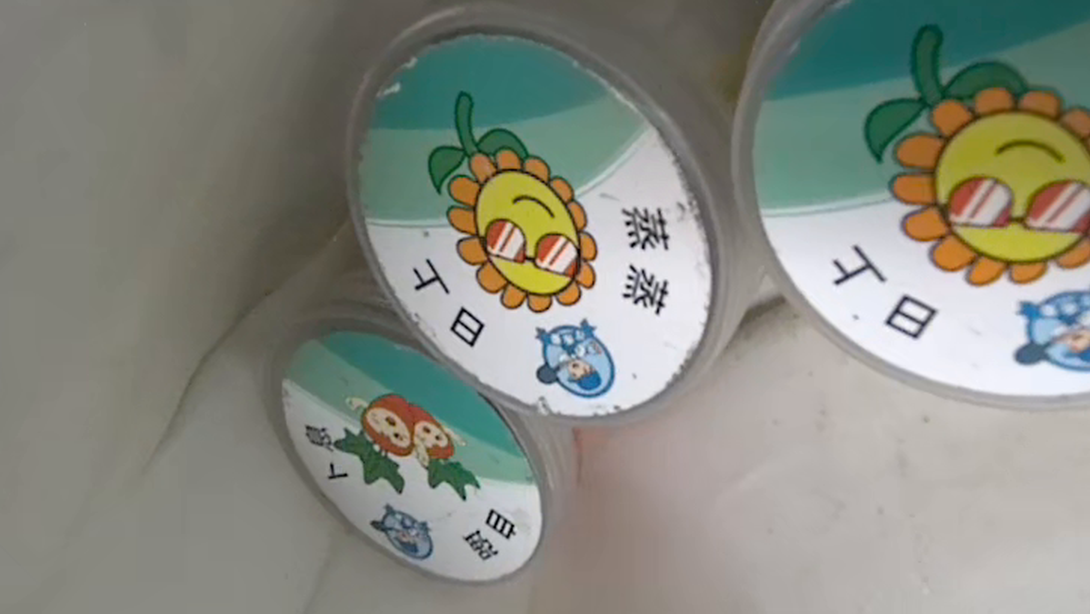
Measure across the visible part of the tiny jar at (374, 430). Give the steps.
Actual size ≈ 7.5 cm
Edges: (283, 363), (537, 550)
Apparent size = √((537 − 283)² + (550 − 363)²) = 315 px
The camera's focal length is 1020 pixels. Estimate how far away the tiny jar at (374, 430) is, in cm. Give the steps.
Distance from the camera = focal length × actual size ÷ apparent size = 1020 × 7.5 ÷ 315 = 24.3 cm
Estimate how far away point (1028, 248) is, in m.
0.153
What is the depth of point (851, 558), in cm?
23.3
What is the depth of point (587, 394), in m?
0.200
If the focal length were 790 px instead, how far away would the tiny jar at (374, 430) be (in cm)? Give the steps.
Distance from the camera = focal length × actual size ÷ apparent size = 790 × 7.5 ÷ 315 = 18.8 cm
